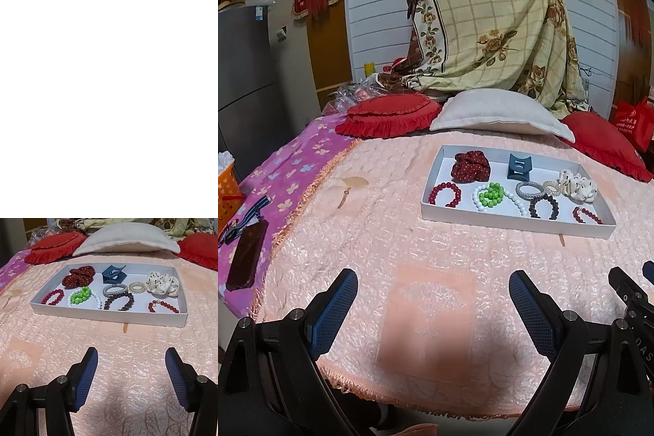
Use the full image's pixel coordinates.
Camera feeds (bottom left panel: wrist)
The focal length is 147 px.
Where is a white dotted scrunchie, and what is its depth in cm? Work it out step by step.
Position in the image: (163, 284)
Opposite edges: (146, 282), (179, 286)
Size in the image = sqrt((179 - 146)^2 + (286 - 282)^2) = 33 px
Real size ≈ 7.6 cm
Distance = focal length * real size / size in the image = 147 * 7.6 / 33 = 33.9 cm
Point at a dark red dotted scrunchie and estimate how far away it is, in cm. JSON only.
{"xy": [79, 279], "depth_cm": 35.9}
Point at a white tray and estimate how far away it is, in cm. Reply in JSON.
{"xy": [109, 316], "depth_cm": 27.2}
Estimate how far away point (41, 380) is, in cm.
17.8
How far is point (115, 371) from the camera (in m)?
0.199
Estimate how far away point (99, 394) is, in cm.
17.1
